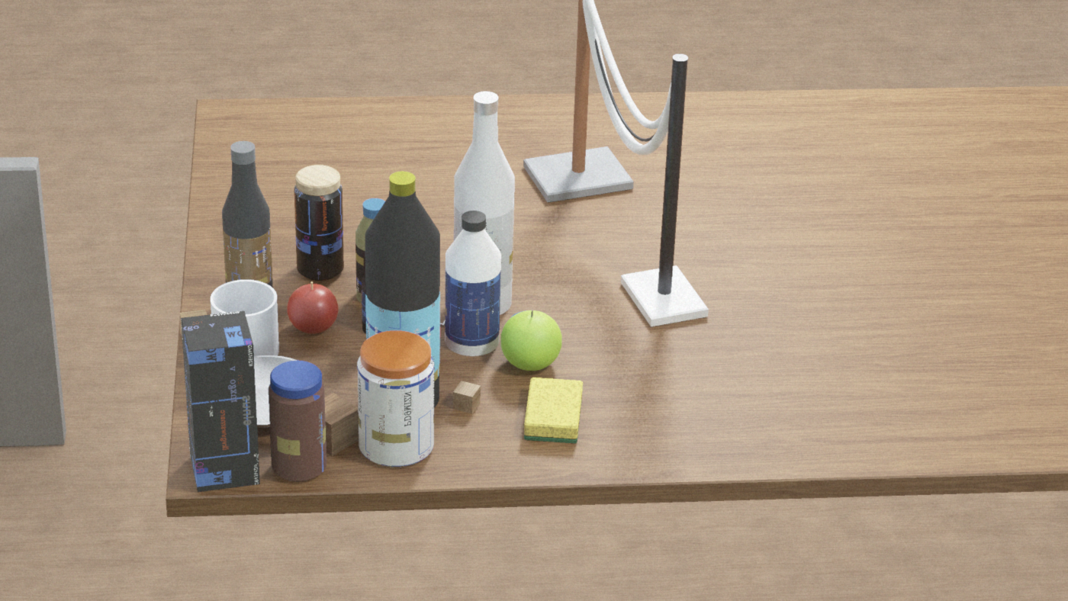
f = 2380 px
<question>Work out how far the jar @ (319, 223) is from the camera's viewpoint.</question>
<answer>307 cm</answer>
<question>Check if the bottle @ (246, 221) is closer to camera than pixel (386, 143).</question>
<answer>yep</answer>
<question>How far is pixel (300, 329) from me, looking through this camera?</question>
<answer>300 cm</answer>
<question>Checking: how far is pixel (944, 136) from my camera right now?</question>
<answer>349 cm</answer>
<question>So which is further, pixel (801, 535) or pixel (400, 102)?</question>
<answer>pixel (801, 535)</answer>
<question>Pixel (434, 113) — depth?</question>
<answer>350 cm</answer>
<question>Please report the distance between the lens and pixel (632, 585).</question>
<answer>400 cm</answer>
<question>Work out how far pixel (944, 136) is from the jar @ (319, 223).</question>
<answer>98 cm</answer>
